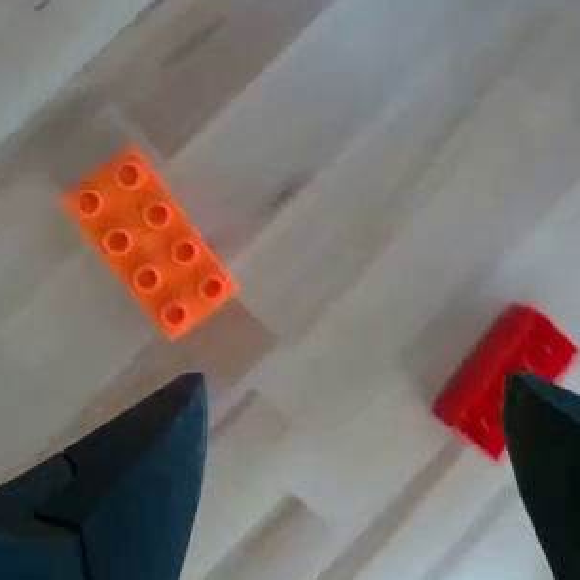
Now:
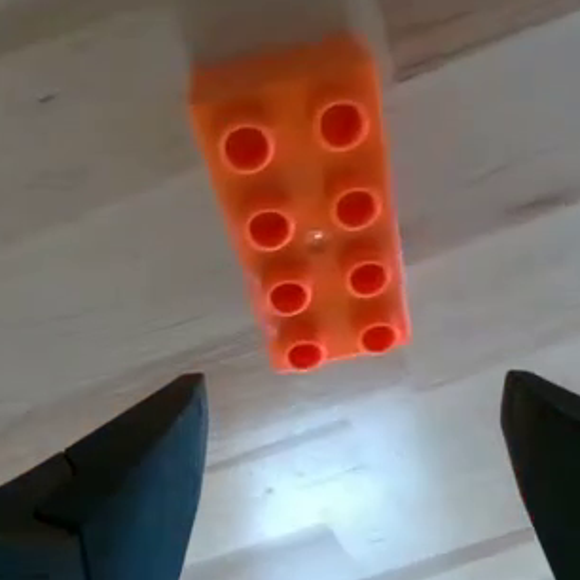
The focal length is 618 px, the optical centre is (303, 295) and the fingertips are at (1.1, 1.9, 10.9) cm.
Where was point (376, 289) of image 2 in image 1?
[193, 257]
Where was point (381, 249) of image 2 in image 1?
[186, 233]
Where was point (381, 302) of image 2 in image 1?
[204, 267]
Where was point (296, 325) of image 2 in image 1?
[162, 297]
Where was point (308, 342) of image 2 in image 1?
[172, 304]
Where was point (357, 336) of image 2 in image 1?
[199, 291]
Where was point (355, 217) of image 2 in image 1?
[160, 220]
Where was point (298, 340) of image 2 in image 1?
[166, 305]
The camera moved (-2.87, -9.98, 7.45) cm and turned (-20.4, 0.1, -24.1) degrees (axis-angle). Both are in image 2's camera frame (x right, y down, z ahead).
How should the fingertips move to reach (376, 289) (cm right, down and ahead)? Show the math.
Same point in image 1: (193, 257)
Lens distortion: small
Without the rotation = (193, 257) rotated by (20.4, -0.1, 24.1) degrees = (257, -21)
Parallax in y = -21 - 289 = -310 px
Pixels from centre = -21 - 295 = -316 px
Depth = (focal length * move down - pixels from centre * move ahead) / parallax = (618 * (-9.98) - (-316) * 7.45) / (-310) = (-6167.64 - (-2354.2)) / (-310) = -3813.44 / (-310) = 12.3 cm
Right of the camera = (x - centre x) * depth / focal length = (376 - 303) * 12.3 / 618 = 1.5 cm
Down from the camera = (y - centre y) * depth / focal length = (289 - 295) * 12.3 / 618 = -0.1 cm
From the fingertips = (right, down, depth) - fingertips = (1.5, -0.1, 12.3) - (1.1, 1.9, 10.9) = (0.4, -2.0, 1.4) cm
Is that point where the fingertips would close? no
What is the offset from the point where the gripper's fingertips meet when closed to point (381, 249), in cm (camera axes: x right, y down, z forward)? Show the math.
Same point in image 1: (186, 233)
Lens distortion: small
Without the rotation = (186, 233) rotated by (20.4, -0.1, 24.1) degrees = (260, -52)
Parallax in y = -52 - 249 = -301 px
Pixels from centre = -52 - 295 = -347 px
Depth = (focal length * move down - pixels from centre * move ahead) / parallax = (618 * (-9.98) - (-347) * 7.45) / (-301) = (-6167.64 - (-2585.15)) / (-301) = -3582.49 / (-301) = 11.9 cm
Right of the camera = (x - centre x) * depth / focal length = (381 - 303) * 11.9 / 618 = 1.5 cm
Down from the camera = (y - centre y) * depth / focal length = (249 - 295) * 11.9 / 618 = -0.9 cm
From the fingertips = (right, down, depth) - fingertips = (1.5, -0.9, 11.9) - (1.1, 1.9, 10.9) = (0.4, -2.8, 1.0) cm
Is that point where the fingertips would close? no
